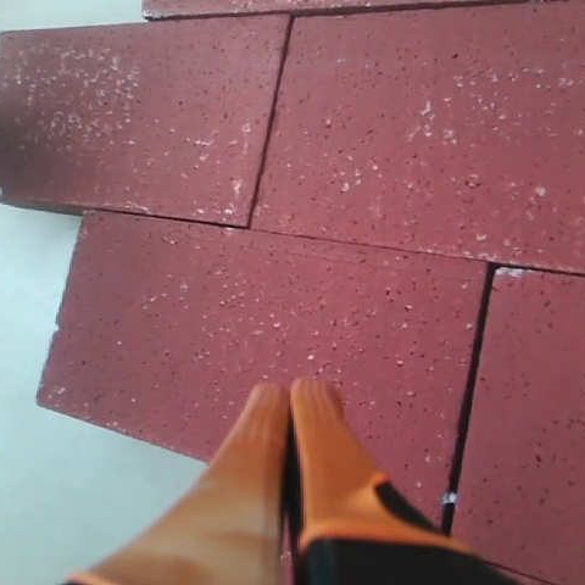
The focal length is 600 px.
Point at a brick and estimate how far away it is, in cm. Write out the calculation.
Pixel: (139, 118)
Endpoints: (115, 208), (130, 25)
Size in the image = √((130 − 115)² + (208 − 25)²) = 184 px
True size ≈ 11.8 cm
Distance from the camera = focal length × true size ÷ size in the image = 600 × 11.8 ÷ 184 = 38.5 cm
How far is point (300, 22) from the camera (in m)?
0.326
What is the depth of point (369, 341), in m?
0.279
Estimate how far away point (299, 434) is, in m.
0.094
